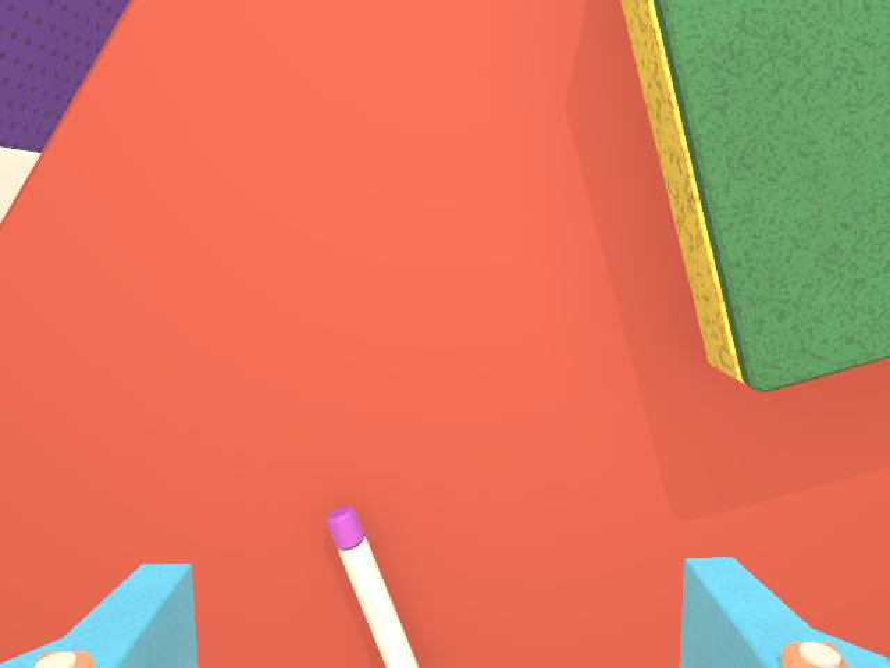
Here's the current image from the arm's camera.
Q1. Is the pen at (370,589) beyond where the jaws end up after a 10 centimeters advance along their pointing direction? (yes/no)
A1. no

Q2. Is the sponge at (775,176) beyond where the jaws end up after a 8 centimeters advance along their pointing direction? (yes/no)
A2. no

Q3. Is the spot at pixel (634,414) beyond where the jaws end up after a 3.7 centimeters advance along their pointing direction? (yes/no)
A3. yes

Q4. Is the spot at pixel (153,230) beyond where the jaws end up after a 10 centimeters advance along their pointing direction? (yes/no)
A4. no

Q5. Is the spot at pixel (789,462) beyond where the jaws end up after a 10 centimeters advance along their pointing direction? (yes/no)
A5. no

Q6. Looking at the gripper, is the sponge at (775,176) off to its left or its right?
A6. Easy: right.

